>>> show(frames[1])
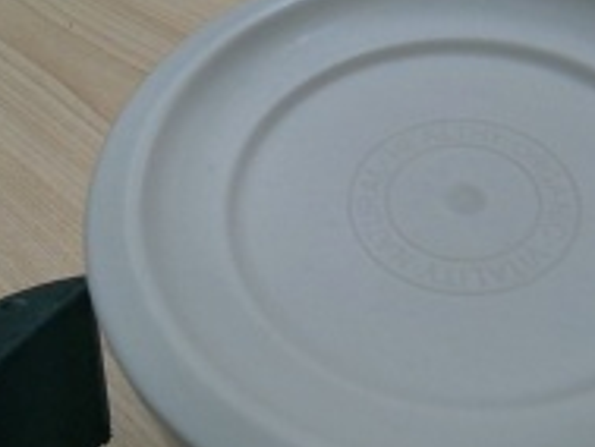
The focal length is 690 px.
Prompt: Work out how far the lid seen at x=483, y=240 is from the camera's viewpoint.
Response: Seen from the camera, the lid seen at x=483, y=240 lies at a depth of 7.1 centimeters.

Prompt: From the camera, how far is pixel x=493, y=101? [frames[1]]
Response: The camera is separated from pixel x=493, y=101 by 8.3 centimeters.

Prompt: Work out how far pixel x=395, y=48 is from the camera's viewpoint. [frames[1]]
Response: Measured from the camera, pixel x=395, y=48 is 9.0 centimeters away.

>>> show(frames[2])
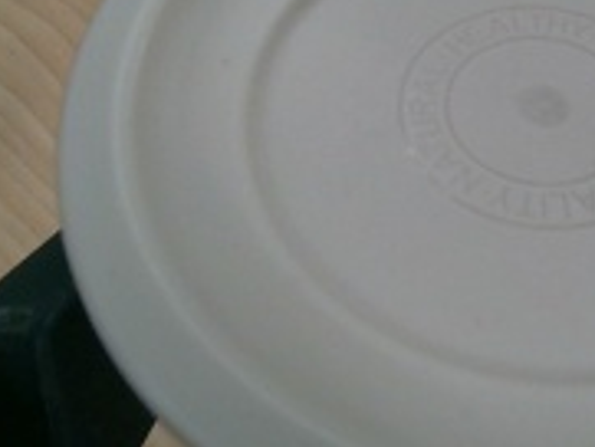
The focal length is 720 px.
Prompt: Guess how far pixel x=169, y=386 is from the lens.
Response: Pixel x=169, y=386 sits 6.1 centimeters from the camera.

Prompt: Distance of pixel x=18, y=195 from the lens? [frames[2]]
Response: Pixel x=18, y=195 appears at a camera distance of 27.3 centimeters.

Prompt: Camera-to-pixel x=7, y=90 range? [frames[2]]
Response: The range from the camera to pixel x=7, y=90 is 30.6 centimeters.

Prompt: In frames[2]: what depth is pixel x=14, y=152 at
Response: Pixel x=14, y=152 lies at roughly 28.5 centimeters from the camera.

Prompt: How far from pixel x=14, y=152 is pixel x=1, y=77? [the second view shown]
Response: Going straight from pixel x=1, y=77 to pixel x=14, y=152 covers 4.4 centimeters.

